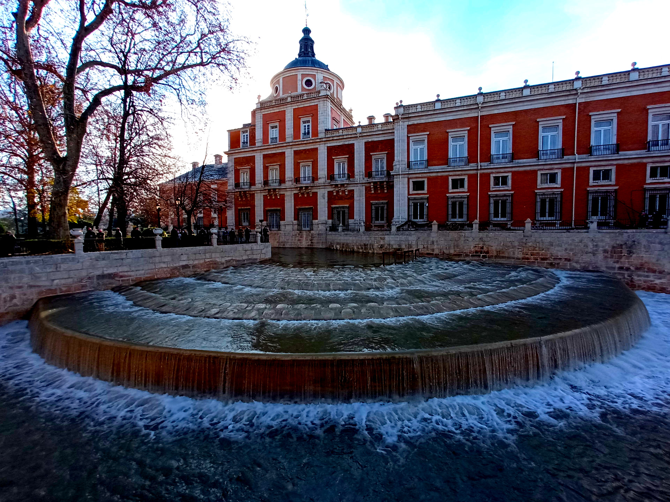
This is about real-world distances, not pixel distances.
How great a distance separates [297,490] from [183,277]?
12.4 metres

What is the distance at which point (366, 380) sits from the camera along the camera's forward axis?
16.4 ft

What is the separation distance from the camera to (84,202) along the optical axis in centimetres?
2159

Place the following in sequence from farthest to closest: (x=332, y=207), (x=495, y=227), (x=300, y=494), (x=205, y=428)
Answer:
(x=332, y=207) → (x=495, y=227) → (x=205, y=428) → (x=300, y=494)

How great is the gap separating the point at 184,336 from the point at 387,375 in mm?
4017

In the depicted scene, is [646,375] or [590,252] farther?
[590,252]

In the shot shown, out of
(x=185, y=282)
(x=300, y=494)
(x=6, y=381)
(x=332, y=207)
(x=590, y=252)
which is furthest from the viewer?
(x=332, y=207)

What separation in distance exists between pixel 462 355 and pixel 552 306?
4951mm

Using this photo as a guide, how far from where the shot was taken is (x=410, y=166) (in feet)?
83.5

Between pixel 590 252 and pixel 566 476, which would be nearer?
pixel 566 476

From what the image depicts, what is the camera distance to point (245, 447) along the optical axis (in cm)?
419

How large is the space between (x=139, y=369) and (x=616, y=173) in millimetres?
25876

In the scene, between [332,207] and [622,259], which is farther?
[332,207]

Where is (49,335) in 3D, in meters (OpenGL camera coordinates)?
(-5.80, -1.72, -6.79)

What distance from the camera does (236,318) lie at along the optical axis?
786cm

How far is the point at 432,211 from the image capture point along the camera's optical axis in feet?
81.7

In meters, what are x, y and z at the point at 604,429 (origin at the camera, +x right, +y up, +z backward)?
(3.65, -2.42, -4.53)

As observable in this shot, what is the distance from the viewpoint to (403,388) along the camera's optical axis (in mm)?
5051

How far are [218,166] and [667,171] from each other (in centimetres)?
4404

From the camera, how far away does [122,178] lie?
15.7 m

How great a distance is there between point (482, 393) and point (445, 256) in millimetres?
14876

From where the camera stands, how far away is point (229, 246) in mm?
17344

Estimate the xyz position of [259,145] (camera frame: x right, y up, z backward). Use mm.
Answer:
(-7518, 10491, -33125)
